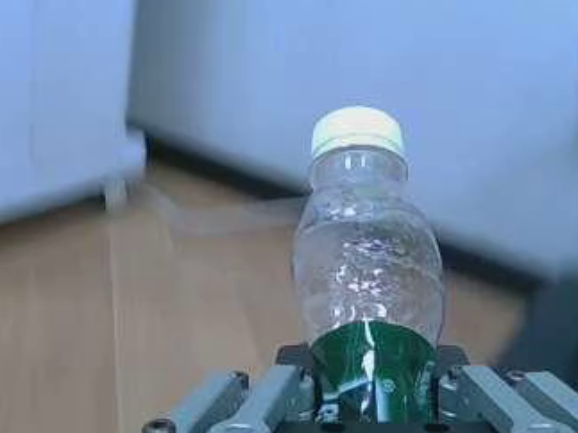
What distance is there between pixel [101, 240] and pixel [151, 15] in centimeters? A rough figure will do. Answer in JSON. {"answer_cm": 42}
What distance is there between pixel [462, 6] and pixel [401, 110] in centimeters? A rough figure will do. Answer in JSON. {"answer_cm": 16}
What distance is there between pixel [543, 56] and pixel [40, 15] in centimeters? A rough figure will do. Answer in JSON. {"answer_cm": 59}
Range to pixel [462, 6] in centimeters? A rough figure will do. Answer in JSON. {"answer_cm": 88}
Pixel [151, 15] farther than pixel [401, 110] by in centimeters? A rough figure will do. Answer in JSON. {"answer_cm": 19}
